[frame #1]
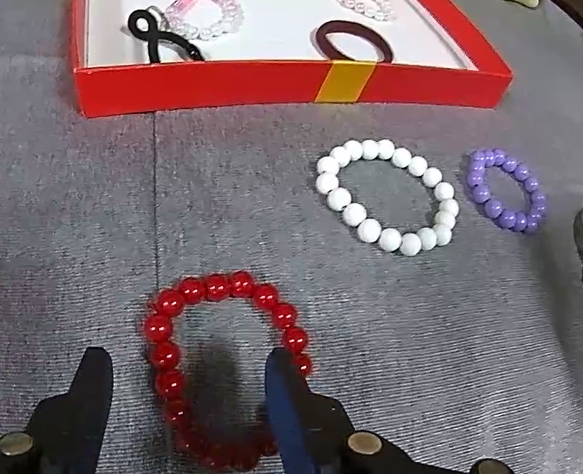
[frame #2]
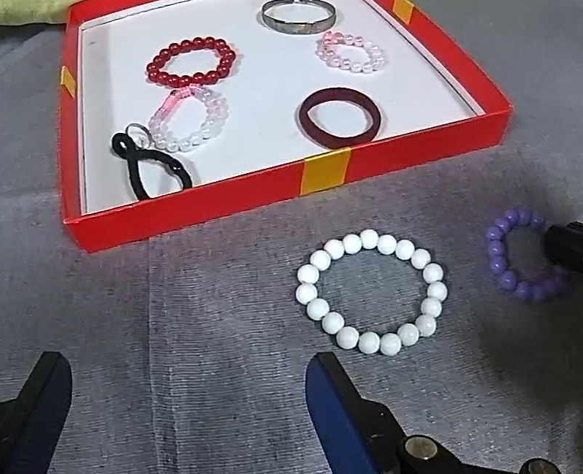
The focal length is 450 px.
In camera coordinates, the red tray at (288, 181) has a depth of 226 mm.
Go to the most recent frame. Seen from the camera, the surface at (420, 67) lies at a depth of 303 mm.
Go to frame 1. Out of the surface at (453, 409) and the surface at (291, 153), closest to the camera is the surface at (453, 409).
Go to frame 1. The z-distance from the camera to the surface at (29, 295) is 136 mm.
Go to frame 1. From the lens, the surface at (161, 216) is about 168 mm away.
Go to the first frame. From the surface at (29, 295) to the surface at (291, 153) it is 128 mm.
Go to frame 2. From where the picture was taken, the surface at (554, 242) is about 208 mm away.
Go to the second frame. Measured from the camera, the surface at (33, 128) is 274 mm away.
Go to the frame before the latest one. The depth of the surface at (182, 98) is 201 mm.
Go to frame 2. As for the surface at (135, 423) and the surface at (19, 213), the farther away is the surface at (19, 213).
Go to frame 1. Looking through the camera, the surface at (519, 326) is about 188 mm away.
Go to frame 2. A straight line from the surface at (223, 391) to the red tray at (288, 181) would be 107 mm long.
